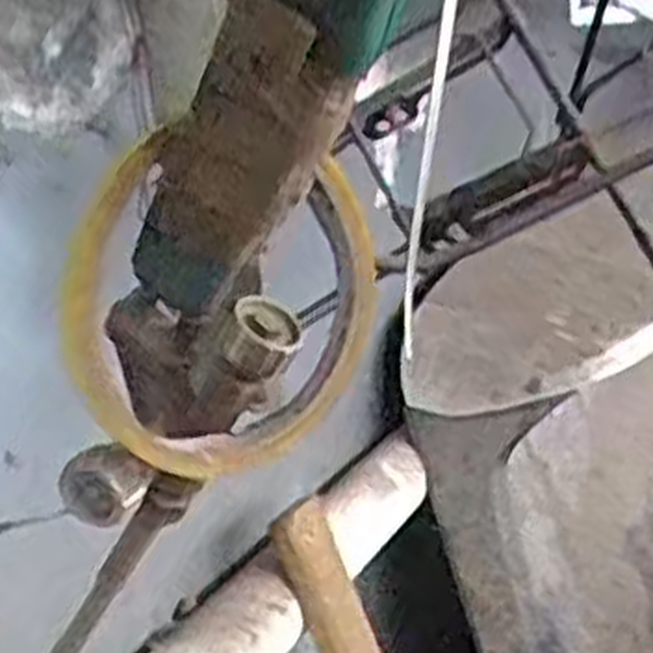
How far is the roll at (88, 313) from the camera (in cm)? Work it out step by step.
Endpoints: (165, 128), (165, 473)
True size ≈ 9.0 cm
Size in the image = 473 - 128 = 345 px
Focal length ≈ 1170 px
Distance = focal length * true size / size in the image = 1170 * 9.0 / 345 = 30.5 cm
